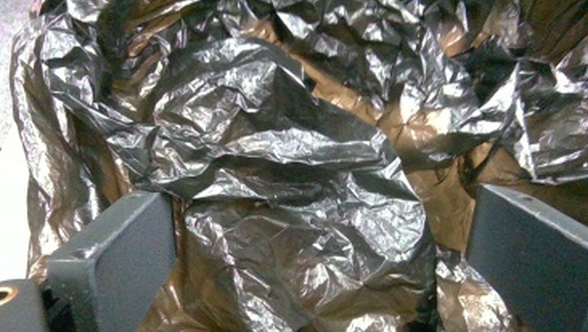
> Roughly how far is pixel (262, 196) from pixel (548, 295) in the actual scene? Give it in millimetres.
around 65 mm
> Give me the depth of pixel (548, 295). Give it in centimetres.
around 6.7 cm
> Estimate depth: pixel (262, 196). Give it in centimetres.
around 9.1 cm
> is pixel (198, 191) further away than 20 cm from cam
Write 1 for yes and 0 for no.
0
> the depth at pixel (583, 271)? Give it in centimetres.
around 6.1 cm
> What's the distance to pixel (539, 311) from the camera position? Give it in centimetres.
around 6.9 cm
